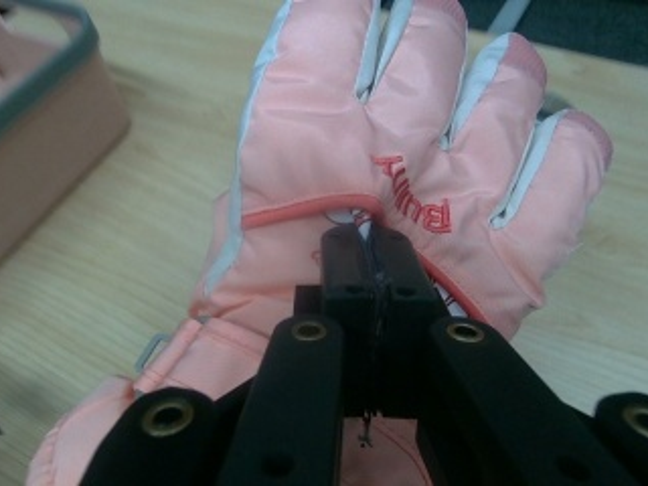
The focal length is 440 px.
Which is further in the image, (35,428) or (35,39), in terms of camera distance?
(35,39)

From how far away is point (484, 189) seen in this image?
133mm

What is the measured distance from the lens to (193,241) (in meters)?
0.299

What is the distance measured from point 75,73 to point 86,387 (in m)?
0.204

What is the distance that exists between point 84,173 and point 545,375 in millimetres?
343

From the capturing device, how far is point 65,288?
285 mm

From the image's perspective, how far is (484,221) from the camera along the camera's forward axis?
0.428ft

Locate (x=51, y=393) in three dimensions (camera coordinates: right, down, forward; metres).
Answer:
(-0.156, 0.086, 0.248)

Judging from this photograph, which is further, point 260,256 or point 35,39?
point 35,39

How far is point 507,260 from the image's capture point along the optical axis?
12.7 centimetres

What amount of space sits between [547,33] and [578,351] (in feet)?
4.726

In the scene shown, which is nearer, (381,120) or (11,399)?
(381,120)

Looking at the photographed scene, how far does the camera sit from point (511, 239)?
129mm

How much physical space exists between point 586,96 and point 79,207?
40.2 cm

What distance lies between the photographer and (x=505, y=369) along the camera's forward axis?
0.206ft

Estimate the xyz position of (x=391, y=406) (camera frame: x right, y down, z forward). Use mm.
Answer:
(13, 30, 82)

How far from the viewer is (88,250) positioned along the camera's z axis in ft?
0.985
